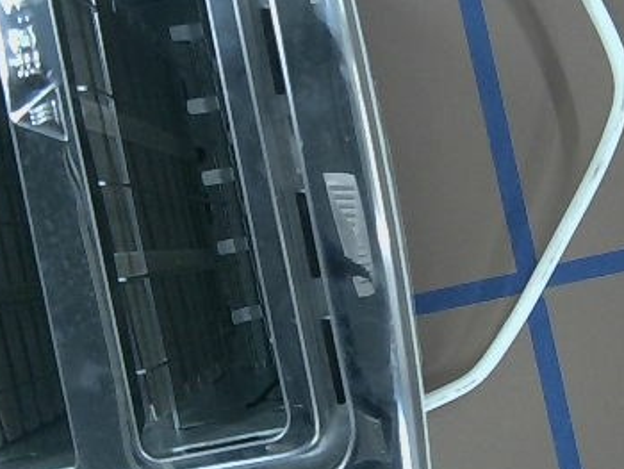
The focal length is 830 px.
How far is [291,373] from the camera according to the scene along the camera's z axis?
208 millimetres

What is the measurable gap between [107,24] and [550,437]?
263mm

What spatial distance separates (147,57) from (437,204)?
150mm

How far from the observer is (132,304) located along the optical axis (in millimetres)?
227

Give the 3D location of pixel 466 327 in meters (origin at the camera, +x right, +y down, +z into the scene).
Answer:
(0.072, 0.044, 0.383)

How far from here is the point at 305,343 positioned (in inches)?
8.18

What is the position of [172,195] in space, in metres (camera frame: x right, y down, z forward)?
(-0.050, -0.014, 0.307)

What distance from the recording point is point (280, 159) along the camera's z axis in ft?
0.69

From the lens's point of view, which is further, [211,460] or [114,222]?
[114,222]

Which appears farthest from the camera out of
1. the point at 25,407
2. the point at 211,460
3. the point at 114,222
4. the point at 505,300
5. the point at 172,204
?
the point at 505,300

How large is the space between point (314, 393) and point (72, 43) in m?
0.11

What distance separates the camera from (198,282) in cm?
31.1

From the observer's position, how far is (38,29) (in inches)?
8.45

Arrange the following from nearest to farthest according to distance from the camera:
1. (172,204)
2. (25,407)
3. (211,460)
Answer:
(211,460) → (25,407) → (172,204)

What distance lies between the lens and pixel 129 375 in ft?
0.70

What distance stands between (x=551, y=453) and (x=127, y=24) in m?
0.26

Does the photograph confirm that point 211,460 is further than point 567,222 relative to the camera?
No

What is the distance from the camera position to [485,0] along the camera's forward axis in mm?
382

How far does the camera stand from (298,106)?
0.20 meters

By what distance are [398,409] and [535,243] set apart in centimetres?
19.8

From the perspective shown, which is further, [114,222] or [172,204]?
[172,204]

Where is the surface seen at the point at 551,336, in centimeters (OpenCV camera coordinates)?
(11.2, 4.8, 37.8)

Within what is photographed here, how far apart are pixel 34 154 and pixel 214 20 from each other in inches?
2.19
